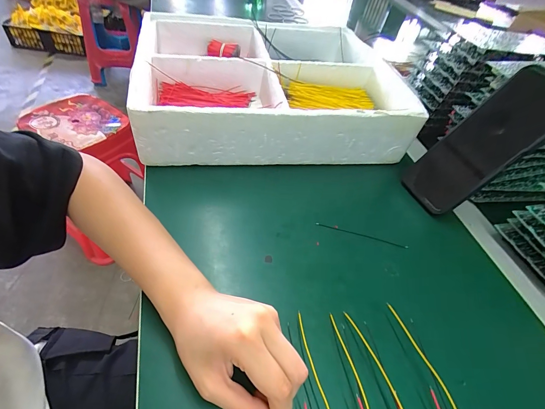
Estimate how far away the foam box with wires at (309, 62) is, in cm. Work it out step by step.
Edges: (126, 108), (426, 110)
True size ≈ 48.5 cm
Size in the image = √((426 - 126)² + (110 - 108)²) = 300 px
Focal length ≈ 290 px
Depth = focal length · true size / size in the image = 290 · 48.5 / 300 = 46.9 cm
